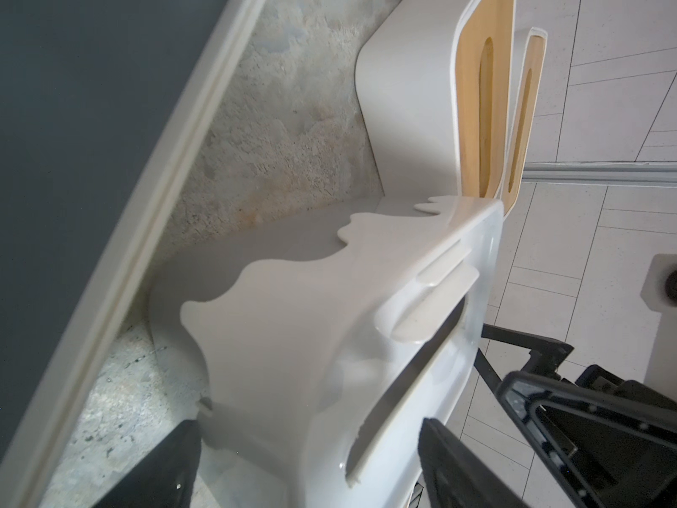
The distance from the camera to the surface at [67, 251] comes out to 83 mm.
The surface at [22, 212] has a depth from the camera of 74 mm.
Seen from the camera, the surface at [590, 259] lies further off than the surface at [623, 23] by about 190 mm.
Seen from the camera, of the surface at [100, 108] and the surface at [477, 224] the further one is the surface at [477, 224].
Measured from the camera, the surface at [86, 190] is 85 mm away.
